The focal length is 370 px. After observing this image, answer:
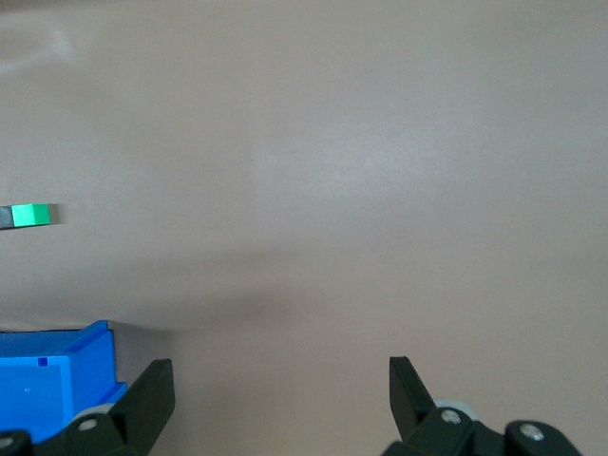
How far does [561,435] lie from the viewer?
93 millimetres

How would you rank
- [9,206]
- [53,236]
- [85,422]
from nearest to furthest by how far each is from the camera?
[85,422] → [9,206] → [53,236]

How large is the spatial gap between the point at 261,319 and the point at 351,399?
0.713 ft

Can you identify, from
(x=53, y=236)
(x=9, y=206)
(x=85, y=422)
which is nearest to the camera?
(x=85, y=422)

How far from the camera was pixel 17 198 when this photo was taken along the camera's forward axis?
637 millimetres

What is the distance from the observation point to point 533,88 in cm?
60.9

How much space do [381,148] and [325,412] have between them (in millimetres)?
480

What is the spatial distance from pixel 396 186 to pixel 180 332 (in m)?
0.460

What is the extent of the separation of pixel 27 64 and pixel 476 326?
89.5 cm

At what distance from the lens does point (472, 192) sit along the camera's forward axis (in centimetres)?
62.6

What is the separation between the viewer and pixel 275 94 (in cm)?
61.6

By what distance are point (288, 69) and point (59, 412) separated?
72.9cm

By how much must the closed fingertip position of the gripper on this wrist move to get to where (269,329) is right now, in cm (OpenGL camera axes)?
(-5.5, -11.7, -48.8)

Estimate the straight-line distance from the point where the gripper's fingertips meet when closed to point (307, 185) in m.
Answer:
0.484

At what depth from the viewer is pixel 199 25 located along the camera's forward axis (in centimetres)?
60.7

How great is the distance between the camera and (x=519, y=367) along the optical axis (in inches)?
25.64

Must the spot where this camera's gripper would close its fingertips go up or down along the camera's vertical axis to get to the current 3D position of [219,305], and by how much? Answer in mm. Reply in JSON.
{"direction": "down", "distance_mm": 74}

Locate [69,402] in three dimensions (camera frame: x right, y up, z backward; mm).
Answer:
(-329, -240, -506)

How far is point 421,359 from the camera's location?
652mm

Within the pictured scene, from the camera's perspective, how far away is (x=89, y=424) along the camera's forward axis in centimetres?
10.3

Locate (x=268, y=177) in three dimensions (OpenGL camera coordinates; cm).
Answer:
(-6.5, 8.9, -62.8)

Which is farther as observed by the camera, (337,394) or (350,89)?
(337,394)

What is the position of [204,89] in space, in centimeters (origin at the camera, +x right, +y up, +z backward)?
(-17.1, 23.5, -61.6)

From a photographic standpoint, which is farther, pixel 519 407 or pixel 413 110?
pixel 519 407

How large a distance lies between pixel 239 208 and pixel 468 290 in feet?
1.389

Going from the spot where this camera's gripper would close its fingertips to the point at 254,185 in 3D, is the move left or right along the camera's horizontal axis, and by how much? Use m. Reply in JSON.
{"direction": "left", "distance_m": 0.078}
